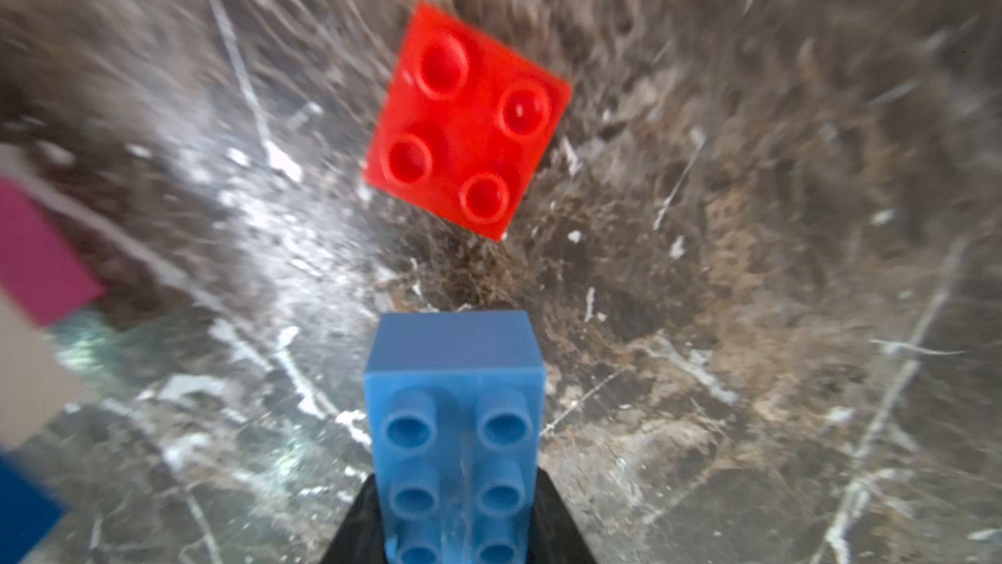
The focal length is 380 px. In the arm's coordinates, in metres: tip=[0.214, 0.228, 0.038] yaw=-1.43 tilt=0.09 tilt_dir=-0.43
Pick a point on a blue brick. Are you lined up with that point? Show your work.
Blue brick: at (453, 371)
Going straight down, the gripper lands at: (460, 494)
Error right in the image ≈ -0.002 m
Error up in the image ≈ 0.045 m
Image right, in the arm's axes = (cos(yaw), sin(yaw)) = (cos(-1.43), sin(-1.43)) = (0.140, -0.990)
Image up, in the arm's axes = (-sin(yaw), cos(yaw)) = (0.990, 0.140)
Move = error right × image right + error up × image up = -0.002 × (0.140, -0.990) + 0.045 × (0.990, 0.140) = (0.044, 0.008) m
Goal = tip + move = (0.214, 0.228) + (0.044, 0.008) = (0.258, 0.236) m
Distance to move = √(0.044² + 0.008²) = 0.045 m
Lined up (within 0.02 m)? 0.045 ≥ 0.02, so no
